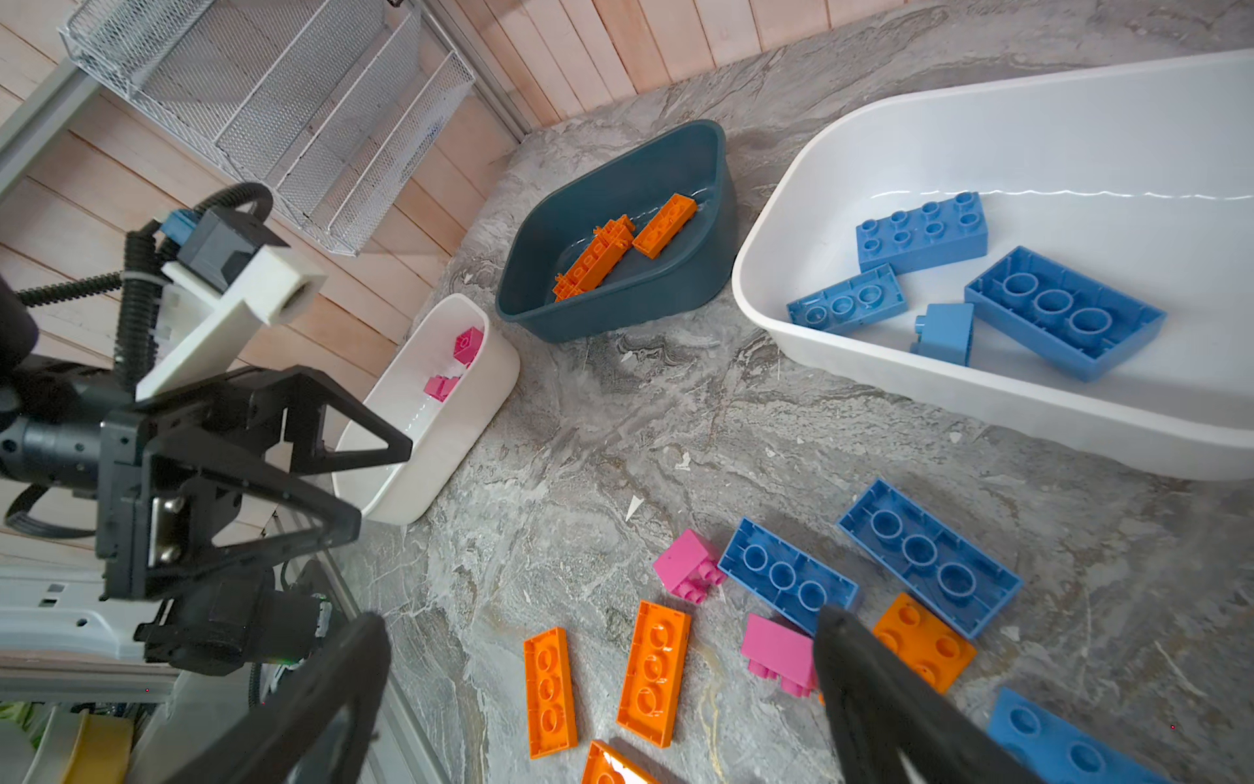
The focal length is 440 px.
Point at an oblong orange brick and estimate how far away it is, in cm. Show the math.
Pixel: (664, 224)
Opposite edges: (641, 253), (689, 198)
Size in pixels = sqrt((689 - 641)^2 + (253 - 198)^2) = 73 px
True size: about 6.8 cm
Distance = focal length * true size / size in pixels = 440 * 6.8 / 73 = 41.0 cm
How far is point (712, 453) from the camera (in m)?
0.310
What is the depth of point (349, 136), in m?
0.627
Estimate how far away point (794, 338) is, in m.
0.243
